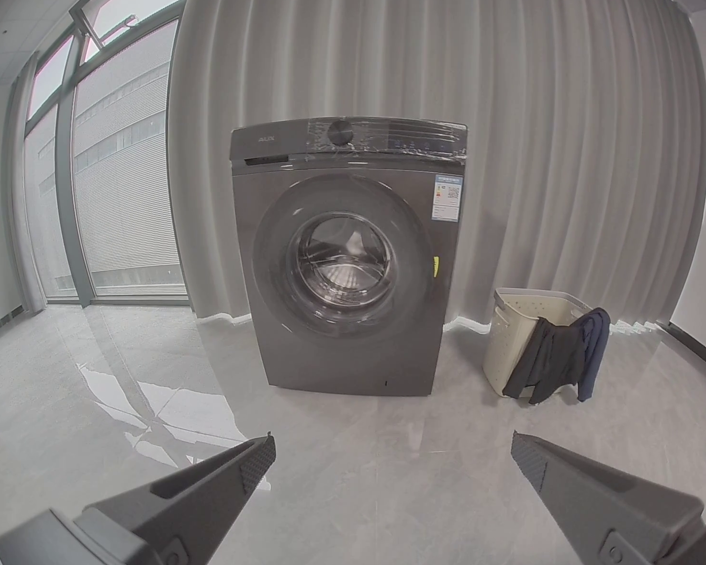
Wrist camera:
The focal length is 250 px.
machine position in the image - (347, 253)
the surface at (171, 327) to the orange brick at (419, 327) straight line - Not in the image.
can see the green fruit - False.
